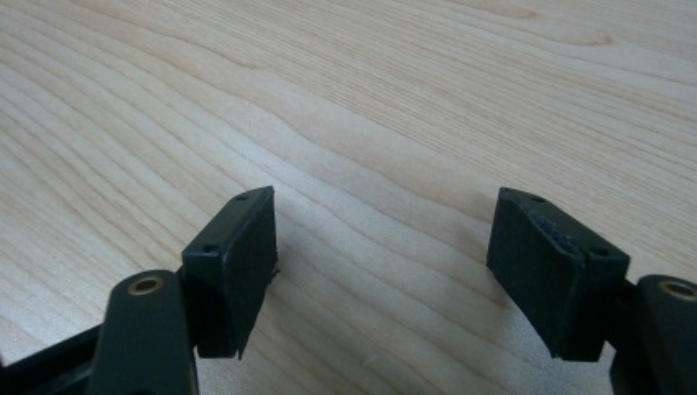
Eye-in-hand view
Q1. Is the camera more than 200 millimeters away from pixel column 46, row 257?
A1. no

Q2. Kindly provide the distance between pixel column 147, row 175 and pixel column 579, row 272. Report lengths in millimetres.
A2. about 127 millimeters

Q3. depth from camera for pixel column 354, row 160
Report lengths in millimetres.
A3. about 125 millimeters

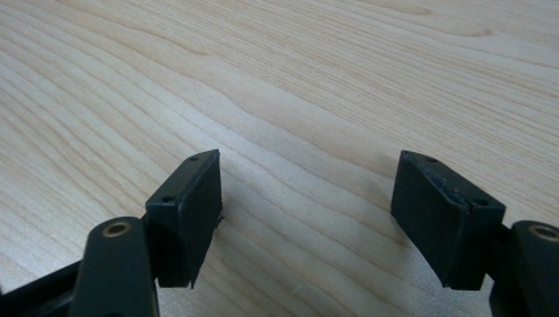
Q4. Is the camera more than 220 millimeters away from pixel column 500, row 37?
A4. no

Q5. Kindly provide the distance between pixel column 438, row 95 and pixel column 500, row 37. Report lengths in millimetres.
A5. about 60 millimeters

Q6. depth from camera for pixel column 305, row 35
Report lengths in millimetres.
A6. about 155 millimeters

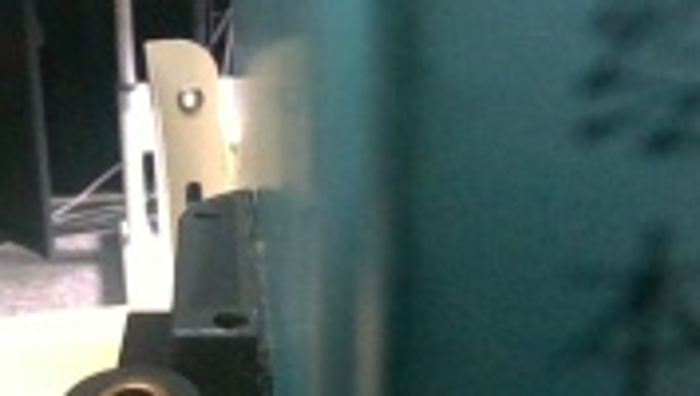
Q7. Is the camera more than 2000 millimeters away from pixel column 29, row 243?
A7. no

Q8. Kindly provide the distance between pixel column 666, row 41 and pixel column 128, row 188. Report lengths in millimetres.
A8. about 1902 millimeters

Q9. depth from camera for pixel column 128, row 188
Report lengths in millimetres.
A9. about 1874 millimeters

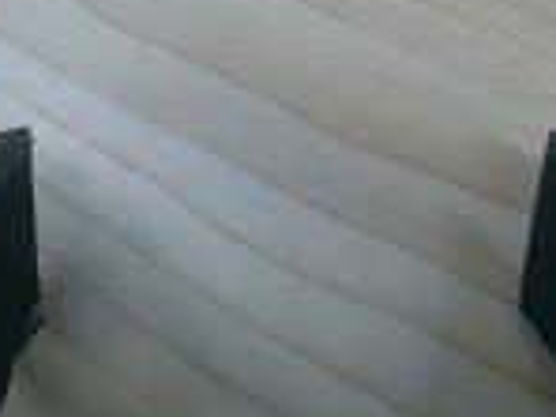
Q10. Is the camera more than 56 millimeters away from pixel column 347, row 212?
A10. yes

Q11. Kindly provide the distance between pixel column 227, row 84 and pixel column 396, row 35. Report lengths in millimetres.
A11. about 28 millimeters

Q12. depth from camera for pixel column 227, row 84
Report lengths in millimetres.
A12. about 123 millimeters

